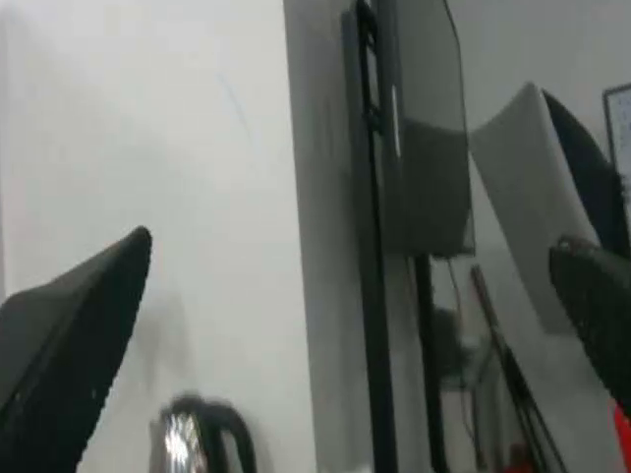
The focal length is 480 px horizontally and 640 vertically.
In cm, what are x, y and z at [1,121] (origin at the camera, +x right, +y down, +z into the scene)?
(-77.0, -21.2, 115.2)

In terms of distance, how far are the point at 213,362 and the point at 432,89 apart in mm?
619

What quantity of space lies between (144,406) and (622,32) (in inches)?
108.40

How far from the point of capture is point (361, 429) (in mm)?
1005

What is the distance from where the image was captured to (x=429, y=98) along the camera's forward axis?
960 millimetres

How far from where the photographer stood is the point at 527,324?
2.950 meters

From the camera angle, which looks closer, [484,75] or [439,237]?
[439,237]

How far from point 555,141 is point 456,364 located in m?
0.716

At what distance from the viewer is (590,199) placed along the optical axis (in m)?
1.556

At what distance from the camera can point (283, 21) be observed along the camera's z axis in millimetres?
857

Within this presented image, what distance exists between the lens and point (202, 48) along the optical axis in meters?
0.929

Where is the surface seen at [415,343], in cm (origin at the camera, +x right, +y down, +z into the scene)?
(29.8, 24.1, 142.5)

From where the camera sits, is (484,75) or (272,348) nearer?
(272,348)

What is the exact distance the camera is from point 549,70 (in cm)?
272.9

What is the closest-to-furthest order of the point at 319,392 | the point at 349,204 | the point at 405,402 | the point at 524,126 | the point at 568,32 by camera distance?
the point at 319,392 < the point at 349,204 < the point at 405,402 < the point at 524,126 < the point at 568,32

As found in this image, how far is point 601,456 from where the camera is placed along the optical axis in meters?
2.758

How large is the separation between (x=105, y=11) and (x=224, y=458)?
74.6 centimetres

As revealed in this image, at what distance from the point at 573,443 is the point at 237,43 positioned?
111.05 inches

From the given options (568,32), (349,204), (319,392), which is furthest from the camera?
(568,32)

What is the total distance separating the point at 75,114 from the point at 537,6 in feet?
8.622

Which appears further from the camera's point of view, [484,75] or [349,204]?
[484,75]

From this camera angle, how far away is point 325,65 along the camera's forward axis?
3.265 feet

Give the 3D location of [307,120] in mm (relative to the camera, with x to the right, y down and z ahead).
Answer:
(-16, -165, 910)
